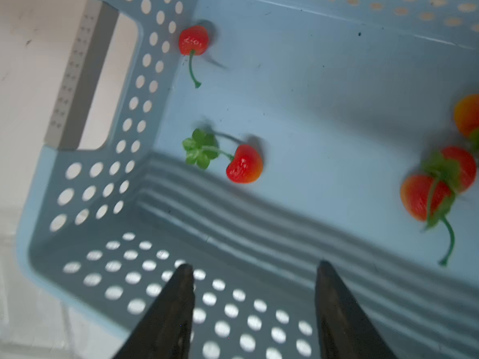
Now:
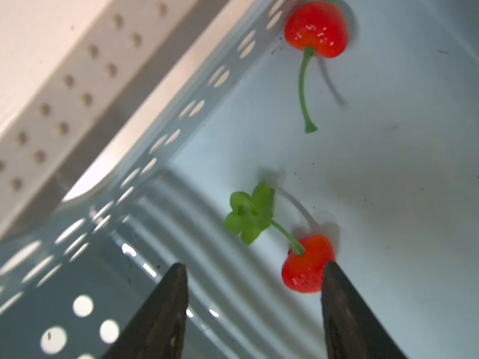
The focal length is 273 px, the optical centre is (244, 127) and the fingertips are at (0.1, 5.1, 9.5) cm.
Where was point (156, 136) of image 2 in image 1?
[120, 119]
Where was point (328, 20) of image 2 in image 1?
[195, 33]
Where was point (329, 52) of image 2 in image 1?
[202, 47]
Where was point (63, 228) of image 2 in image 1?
[91, 163]
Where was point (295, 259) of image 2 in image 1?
[233, 162]
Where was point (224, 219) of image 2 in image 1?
[186, 160]
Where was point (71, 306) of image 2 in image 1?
[122, 236]
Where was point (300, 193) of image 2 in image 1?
[227, 129]
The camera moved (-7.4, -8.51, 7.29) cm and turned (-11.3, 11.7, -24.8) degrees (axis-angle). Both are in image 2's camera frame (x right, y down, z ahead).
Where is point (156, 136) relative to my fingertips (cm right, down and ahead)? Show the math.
Same point in image 1: (120, 119)
Lens distortion: small
With the camera's turn undone = (120, 119) rotated by (11.3, -11.7, 24.8) degrees = (69, -14)
Shift in y = -14 - 136 = -150 px
Pixels from centre = -14 - 127 = -141 px
Depth = (focal length · move down - pixels from centre · move ahead) / shift = (273 · (-8.51) - (-141) · 7.29) / (-150) = (-2323.23 - (-1027.89)) / (-150) = -1295.34 / (-150) = 8.6 cm
Right of the camera = (x - centre x) · depth / focal length = (156 - 244) · 8.6 / 273 = -2.8 cm
Down from the camera = (y - centre y) · depth / focal length = (136 - 127) · 8.6 / 273 = 0.3 cm
Offset = (right, down, depth) - fingertips = (-2.8, 0.3, 8.6) - (0.1, 5.1, 9.5) = (-2.9, -4.8, -0.9) cm
Between the fingers? no
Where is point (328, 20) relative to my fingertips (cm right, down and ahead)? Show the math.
Same point in image 1: (195, 33)
Lens distortion: small
With the camera's turn undone = (195, 33) rotated by (11.3, -11.7, 24.8) degrees = (193, -64)
Shift in x = 193 - 328 = -135 px
Pixels from centre = 193 - 244 = -51 px
Depth = (focal length · move right - pixels from centre · move ahead) / shift = (273 · (-7.4) - (-51) · 7.29) / (-135) = (-2020.2 - (-371.79)) / (-135) = -1648.41 / (-135) = 12.2 cm
Right of the camera ≈ 3.8 cm
Down from the camera ≈ -4.5 cm
Offset = (right, down, depth) - fingertips = (3.8, -4.5, 12.2) - (0.1, 5.1, 9.5) = (3.7, -9.6, 2.7) cm
Between the fingers? no
